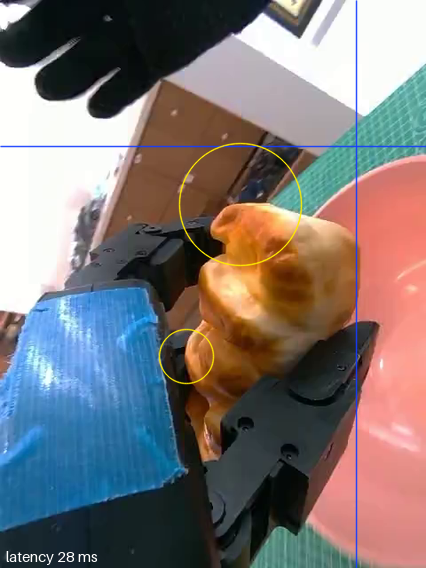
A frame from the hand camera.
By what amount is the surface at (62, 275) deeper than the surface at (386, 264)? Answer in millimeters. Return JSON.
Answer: {"value_mm": 2506}
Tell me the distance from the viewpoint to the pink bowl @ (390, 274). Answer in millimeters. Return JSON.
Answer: {"value_mm": 251}
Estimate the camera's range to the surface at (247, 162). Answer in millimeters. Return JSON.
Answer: {"value_mm": 1709}
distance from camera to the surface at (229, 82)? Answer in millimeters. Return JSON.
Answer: {"value_mm": 782}
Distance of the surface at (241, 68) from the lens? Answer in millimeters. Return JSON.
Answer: {"value_mm": 757}
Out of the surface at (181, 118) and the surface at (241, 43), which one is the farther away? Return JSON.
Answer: {"value": "surface at (181, 118)"}
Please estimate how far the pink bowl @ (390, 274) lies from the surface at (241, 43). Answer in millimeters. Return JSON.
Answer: {"value_mm": 680}
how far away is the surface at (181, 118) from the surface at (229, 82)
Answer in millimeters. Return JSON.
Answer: {"value_mm": 830}
